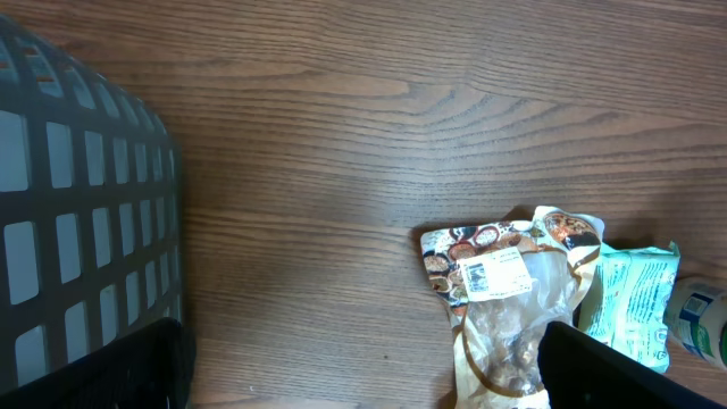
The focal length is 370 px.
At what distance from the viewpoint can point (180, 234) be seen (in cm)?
29.8

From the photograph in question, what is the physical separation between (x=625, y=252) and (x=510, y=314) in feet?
0.35

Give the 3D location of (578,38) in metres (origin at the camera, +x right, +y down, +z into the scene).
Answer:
(0.184, -0.145, 0.315)

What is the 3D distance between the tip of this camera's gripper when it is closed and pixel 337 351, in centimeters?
25.2

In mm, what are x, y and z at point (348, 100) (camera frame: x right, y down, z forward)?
(-14, -88, 309)

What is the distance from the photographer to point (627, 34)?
31.7 cm

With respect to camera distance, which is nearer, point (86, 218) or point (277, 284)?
point (86, 218)

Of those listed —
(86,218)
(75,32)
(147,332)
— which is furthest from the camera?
(75,32)

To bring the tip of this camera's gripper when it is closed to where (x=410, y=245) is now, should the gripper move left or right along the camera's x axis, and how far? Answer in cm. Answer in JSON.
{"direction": "right", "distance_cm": 4.0}

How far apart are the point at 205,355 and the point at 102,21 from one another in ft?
0.95

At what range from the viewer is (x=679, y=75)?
12.71 inches

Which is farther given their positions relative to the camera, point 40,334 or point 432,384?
point 432,384

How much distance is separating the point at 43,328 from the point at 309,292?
202mm

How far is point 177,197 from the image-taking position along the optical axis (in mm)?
293

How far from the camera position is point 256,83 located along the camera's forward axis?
0.30 meters

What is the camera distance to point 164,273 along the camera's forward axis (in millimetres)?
252

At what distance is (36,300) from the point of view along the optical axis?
5.19 inches

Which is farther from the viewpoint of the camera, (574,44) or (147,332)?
(574,44)

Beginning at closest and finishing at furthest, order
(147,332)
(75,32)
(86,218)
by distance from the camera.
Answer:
(147,332) → (86,218) → (75,32)

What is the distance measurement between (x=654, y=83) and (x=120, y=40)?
1.494 ft

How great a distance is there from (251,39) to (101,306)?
22.7cm

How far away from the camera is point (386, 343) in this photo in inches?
12.96

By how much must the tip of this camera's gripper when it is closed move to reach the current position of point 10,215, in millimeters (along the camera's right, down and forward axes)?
(-117, -31, 26)

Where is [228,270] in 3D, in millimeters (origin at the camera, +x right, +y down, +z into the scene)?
(-117, 56, 317)

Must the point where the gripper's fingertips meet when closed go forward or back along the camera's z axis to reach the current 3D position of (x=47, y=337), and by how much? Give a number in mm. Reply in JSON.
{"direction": "forward", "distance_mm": 41}

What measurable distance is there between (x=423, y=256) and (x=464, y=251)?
1.26 inches

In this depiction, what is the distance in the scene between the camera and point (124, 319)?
194mm
